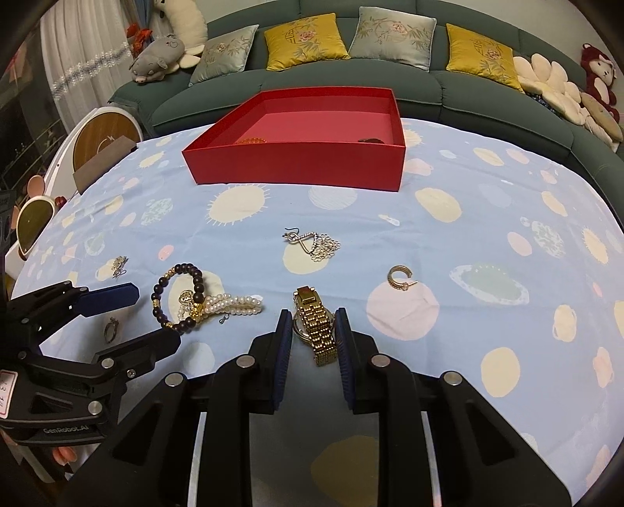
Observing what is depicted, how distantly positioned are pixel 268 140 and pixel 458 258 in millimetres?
290

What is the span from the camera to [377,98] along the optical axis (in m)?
0.335

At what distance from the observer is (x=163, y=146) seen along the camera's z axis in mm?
403

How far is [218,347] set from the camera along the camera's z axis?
0.456ft

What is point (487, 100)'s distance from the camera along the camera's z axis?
22.36 inches

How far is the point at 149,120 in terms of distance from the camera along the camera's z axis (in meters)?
0.968

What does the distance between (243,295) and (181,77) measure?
5.338ft

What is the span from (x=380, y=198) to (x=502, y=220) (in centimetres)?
12.8

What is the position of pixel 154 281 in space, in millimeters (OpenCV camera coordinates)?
(-140, 26, 179)

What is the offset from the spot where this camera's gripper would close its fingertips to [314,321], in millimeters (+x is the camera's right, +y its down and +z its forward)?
(0, -3, -14)

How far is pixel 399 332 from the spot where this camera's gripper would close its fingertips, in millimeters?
53

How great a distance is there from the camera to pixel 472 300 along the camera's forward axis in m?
0.137

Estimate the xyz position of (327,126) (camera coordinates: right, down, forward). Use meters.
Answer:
(0.024, -0.193, 0.330)

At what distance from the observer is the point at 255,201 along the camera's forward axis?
227 mm

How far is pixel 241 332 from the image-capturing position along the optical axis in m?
0.145

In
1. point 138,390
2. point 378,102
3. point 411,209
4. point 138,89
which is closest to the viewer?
point 138,390

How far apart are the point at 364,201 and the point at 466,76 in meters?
1.053

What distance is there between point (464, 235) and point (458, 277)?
46mm

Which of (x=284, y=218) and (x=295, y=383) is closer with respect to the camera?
(x=295, y=383)

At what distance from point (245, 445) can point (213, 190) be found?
0.259m

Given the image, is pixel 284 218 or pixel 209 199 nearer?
pixel 284 218

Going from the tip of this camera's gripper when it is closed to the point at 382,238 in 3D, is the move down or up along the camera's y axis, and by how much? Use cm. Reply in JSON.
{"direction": "up", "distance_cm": 4.7}

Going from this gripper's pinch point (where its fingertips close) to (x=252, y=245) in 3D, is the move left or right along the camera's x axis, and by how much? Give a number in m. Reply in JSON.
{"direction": "left", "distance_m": 0.049}

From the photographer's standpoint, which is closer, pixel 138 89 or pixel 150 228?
pixel 150 228

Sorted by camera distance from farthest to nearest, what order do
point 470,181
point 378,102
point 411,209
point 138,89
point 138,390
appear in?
1. point 138,89
2. point 378,102
3. point 470,181
4. point 411,209
5. point 138,390

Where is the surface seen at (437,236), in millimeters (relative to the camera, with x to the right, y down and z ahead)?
(101, -14, 176)

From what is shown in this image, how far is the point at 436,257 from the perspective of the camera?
163 mm
